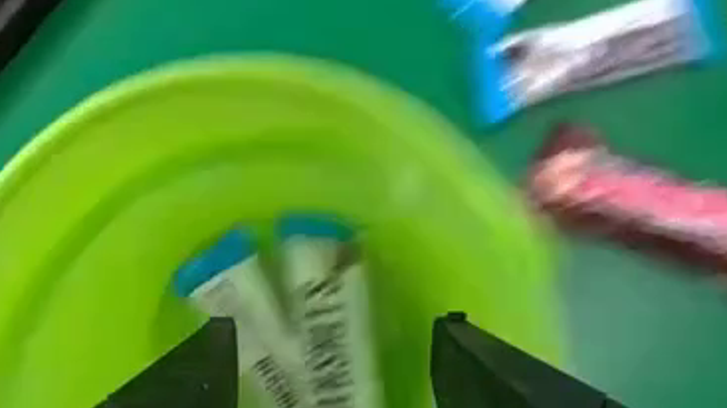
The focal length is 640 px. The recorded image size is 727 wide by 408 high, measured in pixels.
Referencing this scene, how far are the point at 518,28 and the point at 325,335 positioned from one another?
0.465 feet

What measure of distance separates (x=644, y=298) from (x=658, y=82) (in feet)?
0.27

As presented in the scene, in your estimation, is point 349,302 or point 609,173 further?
point 609,173

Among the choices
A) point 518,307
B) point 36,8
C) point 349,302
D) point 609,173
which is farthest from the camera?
point 36,8

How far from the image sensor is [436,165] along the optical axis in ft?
0.50

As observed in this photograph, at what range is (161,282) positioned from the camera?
0.22 meters

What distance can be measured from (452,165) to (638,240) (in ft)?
0.41

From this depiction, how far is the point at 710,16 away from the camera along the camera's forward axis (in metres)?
0.27

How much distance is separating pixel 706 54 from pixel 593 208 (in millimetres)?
77

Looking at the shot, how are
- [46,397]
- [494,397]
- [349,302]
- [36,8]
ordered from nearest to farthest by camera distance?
[494,397]
[46,397]
[349,302]
[36,8]

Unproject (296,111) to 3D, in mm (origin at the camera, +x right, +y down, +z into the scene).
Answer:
(-18, -24, 170)

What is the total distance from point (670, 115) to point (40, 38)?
0.26m

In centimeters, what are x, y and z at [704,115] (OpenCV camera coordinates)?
(12.6, -3.3, 25.9)

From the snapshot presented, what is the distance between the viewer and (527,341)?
0.486ft

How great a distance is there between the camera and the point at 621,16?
25.6 centimetres

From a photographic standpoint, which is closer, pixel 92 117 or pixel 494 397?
pixel 494 397

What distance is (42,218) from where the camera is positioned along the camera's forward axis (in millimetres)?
169

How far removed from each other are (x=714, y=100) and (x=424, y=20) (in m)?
0.11

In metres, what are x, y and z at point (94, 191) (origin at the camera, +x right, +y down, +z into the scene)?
(-0.079, -0.004, 0.179)

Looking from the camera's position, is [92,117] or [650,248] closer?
[92,117]

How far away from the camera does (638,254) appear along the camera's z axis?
0.25 m

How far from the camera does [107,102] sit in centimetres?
15.6

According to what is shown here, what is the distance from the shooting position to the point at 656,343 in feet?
0.80
